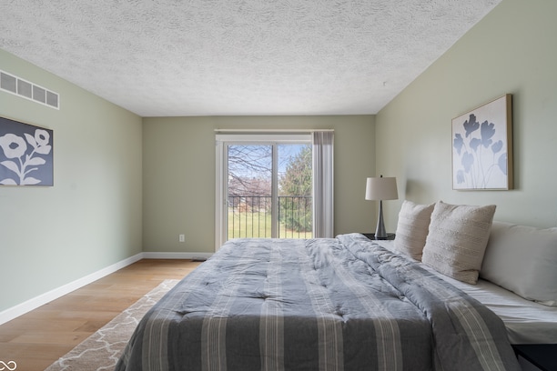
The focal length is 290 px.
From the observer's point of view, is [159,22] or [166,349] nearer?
[166,349]

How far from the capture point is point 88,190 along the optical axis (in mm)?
3695

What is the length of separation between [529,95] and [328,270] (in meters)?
1.63

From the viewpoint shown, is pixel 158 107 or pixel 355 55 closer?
pixel 355 55

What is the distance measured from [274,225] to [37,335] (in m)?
3.20

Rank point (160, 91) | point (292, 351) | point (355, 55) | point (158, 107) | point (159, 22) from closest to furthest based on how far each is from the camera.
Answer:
point (292, 351)
point (159, 22)
point (355, 55)
point (160, 91)
point (158, 107)

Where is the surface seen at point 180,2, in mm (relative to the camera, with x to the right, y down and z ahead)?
(-652, -1221, 1933)

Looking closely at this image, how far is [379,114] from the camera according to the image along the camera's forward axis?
15.0ft

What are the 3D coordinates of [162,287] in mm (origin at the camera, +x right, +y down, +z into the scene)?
(-1398, 1235, 3463)

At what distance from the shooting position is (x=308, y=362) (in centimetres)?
116

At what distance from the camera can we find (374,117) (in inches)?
188

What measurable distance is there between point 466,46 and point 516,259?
175 centimetres

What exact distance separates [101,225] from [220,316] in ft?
11.3

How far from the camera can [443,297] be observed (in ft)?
4.20

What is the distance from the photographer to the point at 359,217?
4.74 meters

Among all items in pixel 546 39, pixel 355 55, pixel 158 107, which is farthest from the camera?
pixel 158 107

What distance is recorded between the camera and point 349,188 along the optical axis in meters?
4.76

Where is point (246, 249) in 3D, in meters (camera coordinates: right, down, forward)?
(-0.29, 0.58, 2.59)

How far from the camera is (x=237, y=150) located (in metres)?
4.87

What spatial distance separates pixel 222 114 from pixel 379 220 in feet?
9.60

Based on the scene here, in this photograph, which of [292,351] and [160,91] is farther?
[160,91]

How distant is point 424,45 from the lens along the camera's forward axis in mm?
2516

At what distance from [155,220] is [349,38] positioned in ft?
13.4
